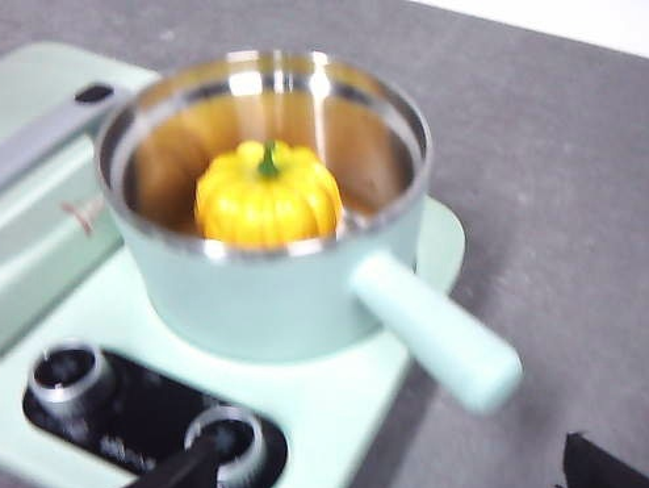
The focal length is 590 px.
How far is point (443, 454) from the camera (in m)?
0.342
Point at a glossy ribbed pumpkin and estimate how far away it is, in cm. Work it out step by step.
Position in the image: (267, 195)
Edge pixels: (196, 194), (339, 194)
Apparent span = 339 - 196 = 143 px
Real span ≈ 7.7 cm
Depth = focal length * real span / apparent span = 590 * 7.7 / 143 = 31.8 cm
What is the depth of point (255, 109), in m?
0.341
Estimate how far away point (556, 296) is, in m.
0.422
